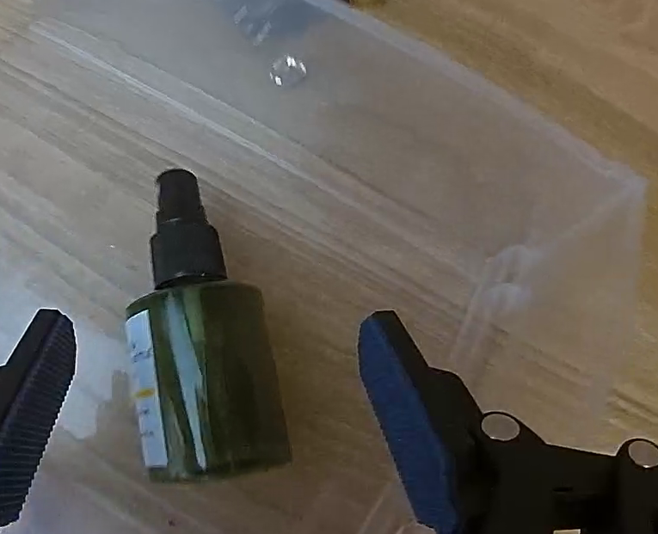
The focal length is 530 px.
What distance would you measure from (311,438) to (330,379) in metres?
0.022

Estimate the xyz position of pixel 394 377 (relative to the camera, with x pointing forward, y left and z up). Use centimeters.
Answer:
(9.9, -1.3, -2.1)

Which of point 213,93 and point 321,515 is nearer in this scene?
point 321,515

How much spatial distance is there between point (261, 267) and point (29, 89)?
123 millimetres

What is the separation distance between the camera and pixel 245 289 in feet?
0.476

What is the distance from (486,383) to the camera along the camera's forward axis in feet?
0.650

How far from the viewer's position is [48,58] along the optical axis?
194 mm

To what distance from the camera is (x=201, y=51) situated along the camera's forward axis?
208 millimetres

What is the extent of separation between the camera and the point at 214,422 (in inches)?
5.07

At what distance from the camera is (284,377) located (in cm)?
17.9

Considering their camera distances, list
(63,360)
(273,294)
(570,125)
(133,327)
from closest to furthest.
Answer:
(63,360) < (133,327) < (273,294) < (570,125)

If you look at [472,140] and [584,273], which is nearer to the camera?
[472,140]

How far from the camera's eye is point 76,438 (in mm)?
154

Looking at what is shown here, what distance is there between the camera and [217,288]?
14.0 cm

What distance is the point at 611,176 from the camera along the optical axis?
14.7cm

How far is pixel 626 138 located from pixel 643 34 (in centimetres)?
6.1

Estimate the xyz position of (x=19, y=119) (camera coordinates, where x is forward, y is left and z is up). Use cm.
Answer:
(18.2, 12.4, 5.8)

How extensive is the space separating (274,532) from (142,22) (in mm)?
208

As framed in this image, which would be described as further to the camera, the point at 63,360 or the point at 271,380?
the point at 271,380

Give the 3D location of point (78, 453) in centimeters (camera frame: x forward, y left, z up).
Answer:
(15.3, 7.8, -6.4)

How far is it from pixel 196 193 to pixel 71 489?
0.352 feet

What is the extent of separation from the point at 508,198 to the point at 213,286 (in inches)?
4.17

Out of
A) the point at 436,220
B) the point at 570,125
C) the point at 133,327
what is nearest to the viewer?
the point at 133,327
